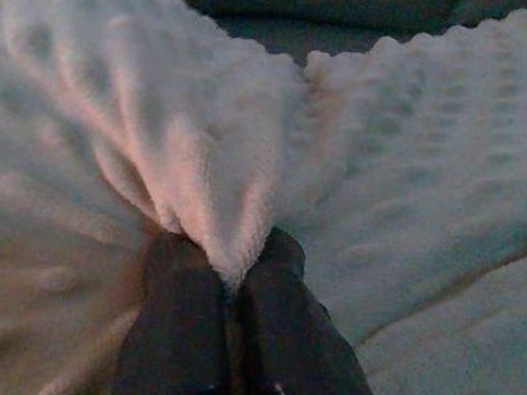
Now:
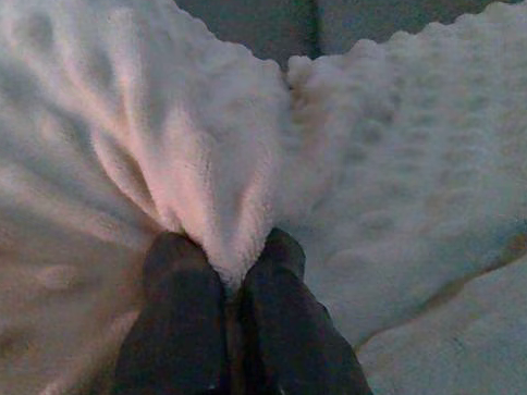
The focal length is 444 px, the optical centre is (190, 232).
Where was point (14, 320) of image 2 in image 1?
moved
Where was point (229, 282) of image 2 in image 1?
moved
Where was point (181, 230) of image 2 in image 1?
moved
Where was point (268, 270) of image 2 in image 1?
on the gripper
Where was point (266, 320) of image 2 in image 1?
on the gripper
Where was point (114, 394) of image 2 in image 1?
on the gripper
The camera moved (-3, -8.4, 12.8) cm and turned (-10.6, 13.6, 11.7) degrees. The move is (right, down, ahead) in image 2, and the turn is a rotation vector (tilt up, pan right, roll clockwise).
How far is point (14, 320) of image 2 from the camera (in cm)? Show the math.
Match in image 1: it moved, so can't triangulate
Estimated depth ≈ 8.3 cm
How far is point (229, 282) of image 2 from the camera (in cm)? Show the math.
Match in image 1: it moved, so can't triangulate
Estimated depth ≈ 8.1 cm
